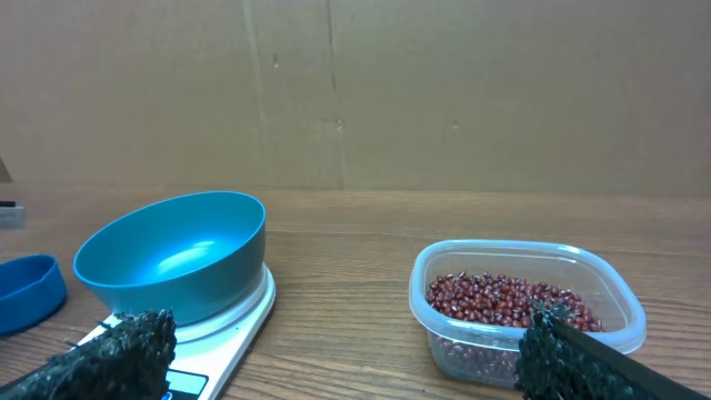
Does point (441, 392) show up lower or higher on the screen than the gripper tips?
Lower
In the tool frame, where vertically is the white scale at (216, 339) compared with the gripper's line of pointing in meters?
Down by 0.173 m
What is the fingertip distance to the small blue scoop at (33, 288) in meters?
~0.431 m
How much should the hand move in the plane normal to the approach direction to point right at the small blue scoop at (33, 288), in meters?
Left by 0.330 m, then down by 0.166 m
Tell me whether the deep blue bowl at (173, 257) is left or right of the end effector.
Left
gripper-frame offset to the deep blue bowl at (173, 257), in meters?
Left by 0.203 m, then down by 0.156 m, then forward by 0.266 m
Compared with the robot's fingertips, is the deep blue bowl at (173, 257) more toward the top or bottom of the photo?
Top
